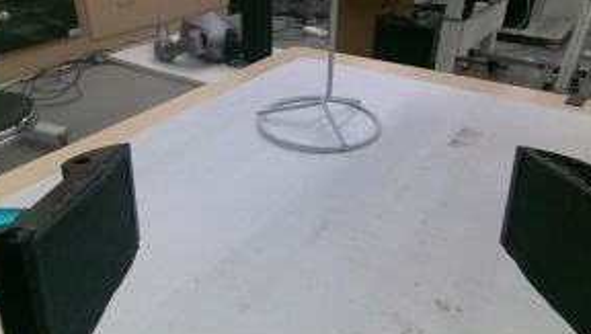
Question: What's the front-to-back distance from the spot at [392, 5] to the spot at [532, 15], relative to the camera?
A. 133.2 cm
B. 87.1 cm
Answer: B

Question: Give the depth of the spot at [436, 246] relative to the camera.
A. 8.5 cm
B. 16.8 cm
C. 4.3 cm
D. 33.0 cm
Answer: D

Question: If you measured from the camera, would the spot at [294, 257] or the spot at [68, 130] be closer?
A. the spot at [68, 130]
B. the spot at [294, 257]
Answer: B

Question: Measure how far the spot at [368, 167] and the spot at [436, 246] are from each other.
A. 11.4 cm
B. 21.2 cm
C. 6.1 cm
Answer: A

